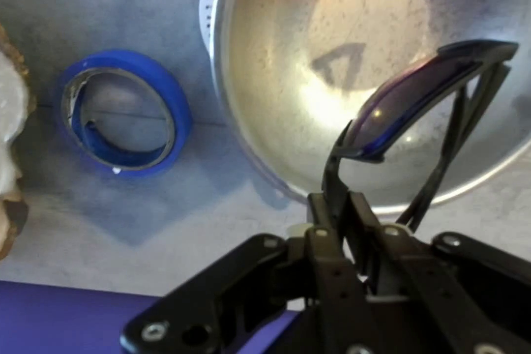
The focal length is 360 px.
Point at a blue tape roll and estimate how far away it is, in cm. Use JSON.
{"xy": [127, 63], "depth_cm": 24.4}
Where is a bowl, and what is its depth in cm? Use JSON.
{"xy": [306, 53], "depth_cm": 25.2}
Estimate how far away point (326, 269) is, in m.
0.099
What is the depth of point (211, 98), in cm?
28.0
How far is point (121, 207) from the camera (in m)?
0.346
